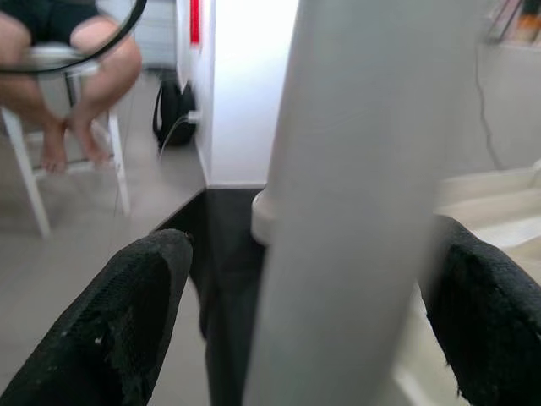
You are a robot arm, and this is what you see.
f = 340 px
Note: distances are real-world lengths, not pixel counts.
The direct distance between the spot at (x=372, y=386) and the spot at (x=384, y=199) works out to 47 millimeters.
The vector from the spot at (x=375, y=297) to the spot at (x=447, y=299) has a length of 16 millimeters.
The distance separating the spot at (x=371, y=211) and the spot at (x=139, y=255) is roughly 53 millimeters.
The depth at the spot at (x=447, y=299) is 77 millimeters.
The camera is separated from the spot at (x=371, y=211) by 74 millimeters.
